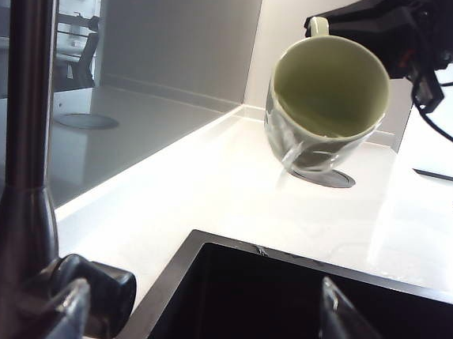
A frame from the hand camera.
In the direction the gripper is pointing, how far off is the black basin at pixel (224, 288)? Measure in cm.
~25.8 cm.

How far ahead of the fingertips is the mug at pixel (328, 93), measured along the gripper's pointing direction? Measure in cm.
~23.0 cm.

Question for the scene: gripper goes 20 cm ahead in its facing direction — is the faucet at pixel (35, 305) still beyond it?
Nope.

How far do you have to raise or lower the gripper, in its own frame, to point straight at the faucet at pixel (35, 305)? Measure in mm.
Down: 114 mm.

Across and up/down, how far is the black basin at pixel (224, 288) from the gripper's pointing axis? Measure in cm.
Left: 1.0 cm; down: 30.4 cm.

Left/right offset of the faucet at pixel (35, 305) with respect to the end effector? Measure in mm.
Left: 118 mm.

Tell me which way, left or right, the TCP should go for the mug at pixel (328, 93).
Right.

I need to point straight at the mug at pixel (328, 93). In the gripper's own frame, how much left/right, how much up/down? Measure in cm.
Right: 8.5 cm; down: 2.8 cm.

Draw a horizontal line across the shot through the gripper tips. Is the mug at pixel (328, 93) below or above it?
Above.

